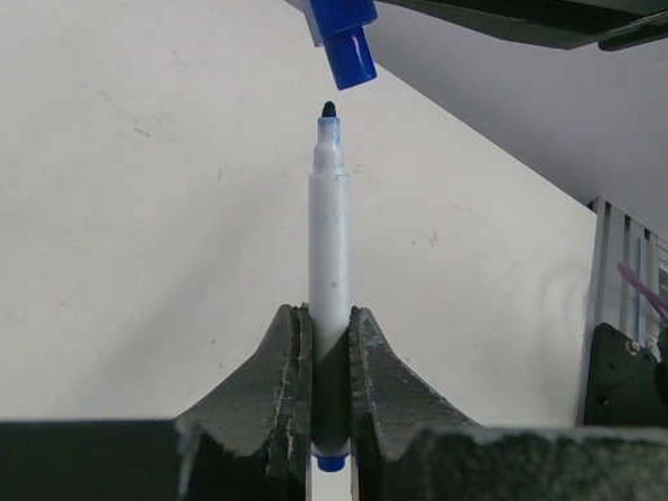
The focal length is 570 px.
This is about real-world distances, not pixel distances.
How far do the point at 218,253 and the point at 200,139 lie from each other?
11.2 cm

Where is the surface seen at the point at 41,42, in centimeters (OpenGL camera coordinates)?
(-23.3, 16.6, -45.4)

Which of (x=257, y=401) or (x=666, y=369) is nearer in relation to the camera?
(x=257, y=401)

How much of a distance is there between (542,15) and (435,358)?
1.078ft

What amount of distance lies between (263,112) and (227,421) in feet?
1.523

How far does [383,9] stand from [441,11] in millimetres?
545

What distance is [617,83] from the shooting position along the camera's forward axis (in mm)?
596

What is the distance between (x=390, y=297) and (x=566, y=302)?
0.199 metres

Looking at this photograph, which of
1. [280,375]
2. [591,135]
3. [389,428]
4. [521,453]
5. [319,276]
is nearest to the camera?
[521,453]

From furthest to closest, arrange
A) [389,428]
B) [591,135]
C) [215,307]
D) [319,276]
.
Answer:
1. [591,135]
2. [215,307]
3. [319,276]
4. [389,428]

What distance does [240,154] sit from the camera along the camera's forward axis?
47.4cm

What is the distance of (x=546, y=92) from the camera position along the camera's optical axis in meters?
0.630

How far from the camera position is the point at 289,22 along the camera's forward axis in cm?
62.0

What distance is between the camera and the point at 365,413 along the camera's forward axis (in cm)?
8.3

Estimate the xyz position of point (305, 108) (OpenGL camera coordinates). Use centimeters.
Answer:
(-2.7, 13.5, -54.4)

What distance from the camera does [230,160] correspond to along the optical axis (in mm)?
463

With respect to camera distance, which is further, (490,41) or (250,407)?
(490,41)

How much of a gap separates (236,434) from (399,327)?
0.372m

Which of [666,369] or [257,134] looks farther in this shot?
[257,134]

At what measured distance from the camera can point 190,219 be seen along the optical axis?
414 mm

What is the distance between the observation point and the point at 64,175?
1.286 feet

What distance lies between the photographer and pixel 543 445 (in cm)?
3.3

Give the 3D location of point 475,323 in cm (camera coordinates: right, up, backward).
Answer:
(11.8, -6.0, -47.2)
